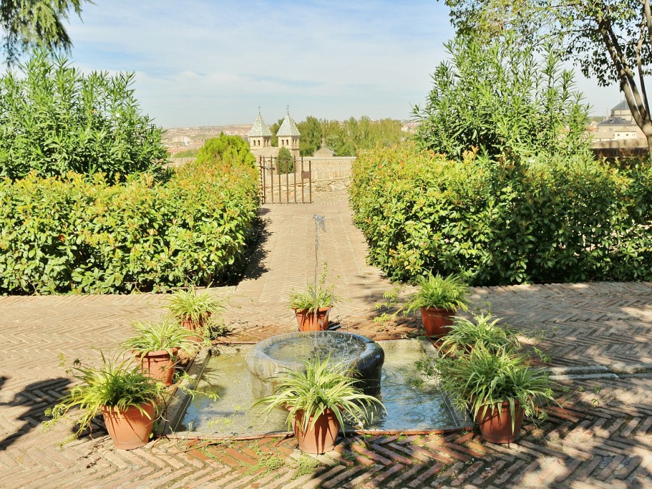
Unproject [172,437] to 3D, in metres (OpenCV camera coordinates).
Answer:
(-1.10, 1.38, 4.12)

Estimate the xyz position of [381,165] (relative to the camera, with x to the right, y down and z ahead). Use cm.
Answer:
(102, -146, 1073)

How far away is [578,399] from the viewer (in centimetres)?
465

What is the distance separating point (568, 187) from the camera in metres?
8.15

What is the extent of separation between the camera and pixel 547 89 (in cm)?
1155

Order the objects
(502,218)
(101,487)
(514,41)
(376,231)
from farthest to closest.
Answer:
(514,41), (376,231), (502,218), (101,487)

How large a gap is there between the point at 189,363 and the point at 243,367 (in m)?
0.53

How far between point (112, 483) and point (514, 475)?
2.51 m

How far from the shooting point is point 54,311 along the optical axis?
295 inches

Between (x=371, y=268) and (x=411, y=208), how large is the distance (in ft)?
6.33

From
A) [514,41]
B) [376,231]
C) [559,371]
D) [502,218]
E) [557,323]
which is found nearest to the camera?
[559,371]

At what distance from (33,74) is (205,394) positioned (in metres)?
8.16

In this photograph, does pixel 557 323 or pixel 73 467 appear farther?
pixel 557 323

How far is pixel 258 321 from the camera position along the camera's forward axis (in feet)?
23.0

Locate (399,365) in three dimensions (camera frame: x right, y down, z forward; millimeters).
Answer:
(706, 1159, 5534)

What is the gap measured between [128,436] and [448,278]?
3635mm

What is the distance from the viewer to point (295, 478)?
3603 millimetres

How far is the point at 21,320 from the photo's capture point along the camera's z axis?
7.14 metres

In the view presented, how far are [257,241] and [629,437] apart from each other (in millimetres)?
9585

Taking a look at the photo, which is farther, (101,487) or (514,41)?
(514,41)

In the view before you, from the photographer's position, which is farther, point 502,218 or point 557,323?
point 502,218

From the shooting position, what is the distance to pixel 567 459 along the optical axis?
378 centimetres

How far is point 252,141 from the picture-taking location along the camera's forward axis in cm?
6280
